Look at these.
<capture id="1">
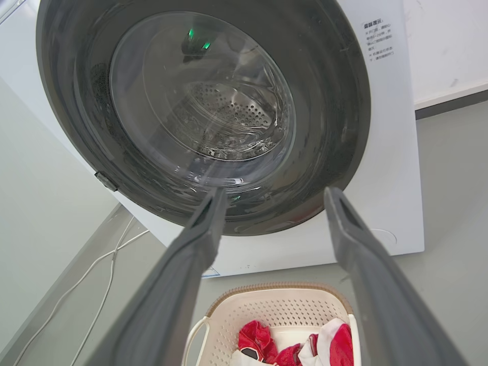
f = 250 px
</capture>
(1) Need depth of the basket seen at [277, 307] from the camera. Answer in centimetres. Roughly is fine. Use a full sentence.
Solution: In this image, the depth of the basket seen at [277, 307] is roughly 56 cm.
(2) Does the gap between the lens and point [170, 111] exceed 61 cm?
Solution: Nope
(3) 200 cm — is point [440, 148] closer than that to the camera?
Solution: Yep
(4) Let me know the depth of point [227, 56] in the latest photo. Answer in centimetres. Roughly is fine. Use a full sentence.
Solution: The range from the camera to point [227, 56] in the latest photo is 38 cm.
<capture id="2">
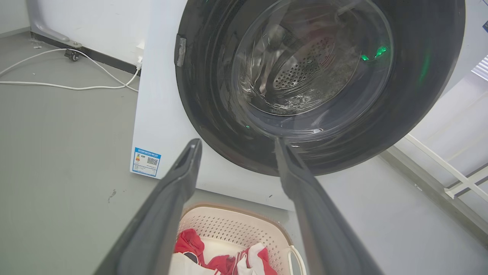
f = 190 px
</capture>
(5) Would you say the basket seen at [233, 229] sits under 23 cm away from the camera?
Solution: Nope
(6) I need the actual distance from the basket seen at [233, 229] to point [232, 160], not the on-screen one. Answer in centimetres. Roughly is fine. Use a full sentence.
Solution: Point [232, 160] lies at a distance from the basket seen at [233, 229] of about 20 cm.
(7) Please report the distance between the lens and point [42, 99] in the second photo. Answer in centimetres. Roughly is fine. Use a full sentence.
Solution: The depth at point [42, 99] in the second photo is 67 cm.
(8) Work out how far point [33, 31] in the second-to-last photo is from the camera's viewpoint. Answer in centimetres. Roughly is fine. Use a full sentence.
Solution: Point [33, 31] in the second-to-last photo is at a depth of 39 cm.
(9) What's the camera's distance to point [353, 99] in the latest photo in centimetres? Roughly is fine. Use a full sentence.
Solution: The depth of point [353, 99] in the latest photo is 42 cm.
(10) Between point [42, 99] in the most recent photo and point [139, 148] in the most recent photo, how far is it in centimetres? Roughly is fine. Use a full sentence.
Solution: A straight line from point [139, 148] in the most recent photo to point [42, 99] in the most recent photo would be 53 cm long.
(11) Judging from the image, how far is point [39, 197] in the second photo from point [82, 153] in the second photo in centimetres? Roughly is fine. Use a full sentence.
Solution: Measured point to point, point [39, 197] in the second photo and point [82, 153] in the second photo are 17 cm apart.
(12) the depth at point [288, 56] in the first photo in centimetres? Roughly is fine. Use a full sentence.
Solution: Point [288, 56] in the first photo lies at roughly 31 cm from the camera.
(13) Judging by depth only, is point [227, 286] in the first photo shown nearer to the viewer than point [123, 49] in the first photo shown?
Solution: Nope
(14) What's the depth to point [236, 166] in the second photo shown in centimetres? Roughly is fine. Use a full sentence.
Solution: Looking through the camera, point [236, 166] in the second photo shown is about 55 cm away.
